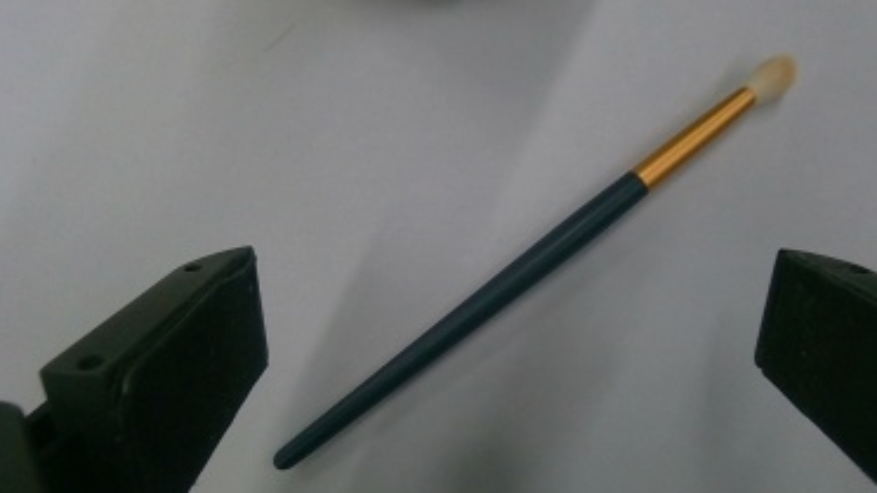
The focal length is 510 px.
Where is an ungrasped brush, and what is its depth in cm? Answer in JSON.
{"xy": [524, 265], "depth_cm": 12.5}
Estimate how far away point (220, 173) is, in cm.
13.7
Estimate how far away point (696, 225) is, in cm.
13.0
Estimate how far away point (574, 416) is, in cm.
12.5
